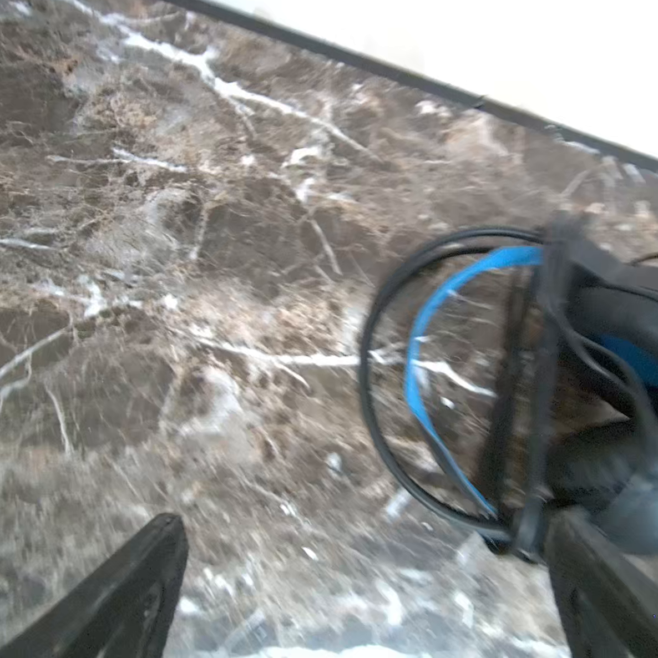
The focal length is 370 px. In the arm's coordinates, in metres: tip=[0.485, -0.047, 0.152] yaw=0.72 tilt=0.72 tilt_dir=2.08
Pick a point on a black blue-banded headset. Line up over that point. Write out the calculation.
Black blue-banded headset: at (645, 349)
Spot straight below the gripper: (319, 471)
Offset right in the image ≈ 0.165 m
Offset up in the image ≈ 0.062 m
Image right, in the arm's axes = (cos(yaw), sin(yaw)) = (cos(0.72), sin(0.72)) = (0.752, 0.659)
Image up, in the arm's axes = (-sin(yaw), cos(yaw)) = (-0.659, 0.752)
Move = offset right · image right + offset up · image up = 0.165 · (0.752, 0.659) + 0.062 · (-0.659, 0.752) = (0.083, 0.155) m
Target = tip + move = (0.485, -0.047) + (0.083, 0.155) = (0.568, 0.108) m
Length of the move = √(0.083² + 0.155²) = 0.176 m
Lined up already (within 0.02 m)? 0.176 ≥ 0.02, so no
